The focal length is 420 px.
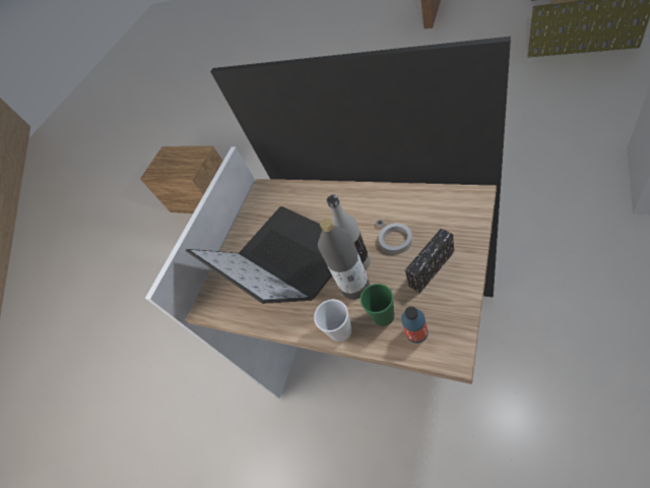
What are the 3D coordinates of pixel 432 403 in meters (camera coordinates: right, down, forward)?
(0.472, 0.699, 1.836)

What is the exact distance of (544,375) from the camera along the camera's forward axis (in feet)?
5.821

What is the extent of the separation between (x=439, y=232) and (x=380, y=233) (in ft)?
0.656

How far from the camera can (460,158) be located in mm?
1358

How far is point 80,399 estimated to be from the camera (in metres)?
2.375

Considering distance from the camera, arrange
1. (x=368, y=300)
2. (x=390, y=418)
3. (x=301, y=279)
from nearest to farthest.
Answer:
(x=368, y=300) < (x=301, y=279) < (x=390, y=418)

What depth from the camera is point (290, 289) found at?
1245mm

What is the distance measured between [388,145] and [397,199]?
0.189m

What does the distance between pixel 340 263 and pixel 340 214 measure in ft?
0.423

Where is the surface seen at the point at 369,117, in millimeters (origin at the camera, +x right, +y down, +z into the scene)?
(141, -404, 1328)

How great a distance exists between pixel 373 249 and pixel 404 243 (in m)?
0.102

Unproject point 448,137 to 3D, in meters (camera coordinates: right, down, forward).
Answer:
(0.385, -0.331, 1.303)

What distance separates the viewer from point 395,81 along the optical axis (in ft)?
3.911

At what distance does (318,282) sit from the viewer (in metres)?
1.265

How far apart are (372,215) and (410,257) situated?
0.216 m

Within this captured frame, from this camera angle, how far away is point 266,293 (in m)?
1.127

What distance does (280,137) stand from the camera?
1529 millimetres

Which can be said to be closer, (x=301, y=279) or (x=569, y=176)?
(x=301, y=279)

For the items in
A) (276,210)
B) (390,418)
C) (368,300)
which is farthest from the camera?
(390,418)

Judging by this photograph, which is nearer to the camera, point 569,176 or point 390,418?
point 390,418

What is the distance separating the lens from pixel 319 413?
1.947 meters

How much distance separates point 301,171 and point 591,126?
187.3cm

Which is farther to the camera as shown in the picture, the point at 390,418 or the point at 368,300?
the point at 390,418
